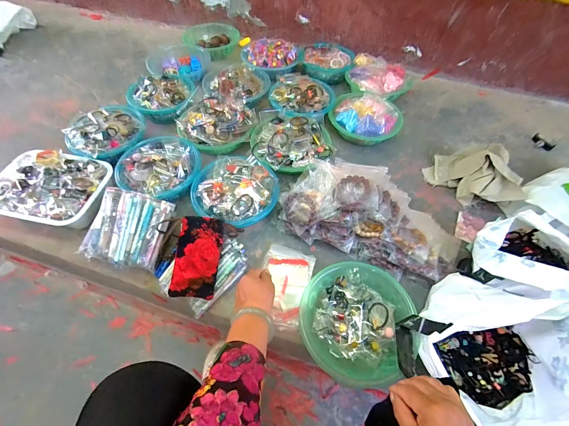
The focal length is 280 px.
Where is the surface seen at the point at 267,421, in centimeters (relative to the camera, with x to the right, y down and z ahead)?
(-3.9, 49.3, 66.5)

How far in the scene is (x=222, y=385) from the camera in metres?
0.338

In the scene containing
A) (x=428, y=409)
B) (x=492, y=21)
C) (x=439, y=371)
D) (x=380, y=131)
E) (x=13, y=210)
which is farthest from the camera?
(x=492, y=21)

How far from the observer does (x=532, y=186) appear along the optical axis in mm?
792

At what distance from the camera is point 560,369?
460 millimetres

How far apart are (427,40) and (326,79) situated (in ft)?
1.465

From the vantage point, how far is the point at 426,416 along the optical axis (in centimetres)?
33.4

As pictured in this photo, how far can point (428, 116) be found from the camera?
1114 mm

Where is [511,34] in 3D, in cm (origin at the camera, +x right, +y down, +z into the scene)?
(85.2, -66.9, 105.4)

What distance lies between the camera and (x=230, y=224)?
2.233 ft

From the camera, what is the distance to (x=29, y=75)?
3.658 ft

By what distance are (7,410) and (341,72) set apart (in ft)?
4.629

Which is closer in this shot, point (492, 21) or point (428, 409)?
point (428, 409)

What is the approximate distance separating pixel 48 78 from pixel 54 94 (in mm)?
133

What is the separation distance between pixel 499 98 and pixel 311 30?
0.847 m

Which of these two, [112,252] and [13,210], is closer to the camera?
[112,252]

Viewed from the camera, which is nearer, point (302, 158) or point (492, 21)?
point (302, 158)

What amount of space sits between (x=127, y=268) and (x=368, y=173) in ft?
2.081

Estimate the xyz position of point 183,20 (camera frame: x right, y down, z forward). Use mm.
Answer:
(-497, -944, 1379)

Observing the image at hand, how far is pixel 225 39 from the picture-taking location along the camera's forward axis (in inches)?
49.80

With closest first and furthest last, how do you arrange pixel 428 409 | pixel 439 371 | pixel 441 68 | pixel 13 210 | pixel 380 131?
pixel 428 409
pixel 439 371
pixel 13 210
pixel 380 131
pixel 441 68

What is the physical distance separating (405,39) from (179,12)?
1.064 metres

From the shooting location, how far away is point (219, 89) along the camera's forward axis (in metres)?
0.982
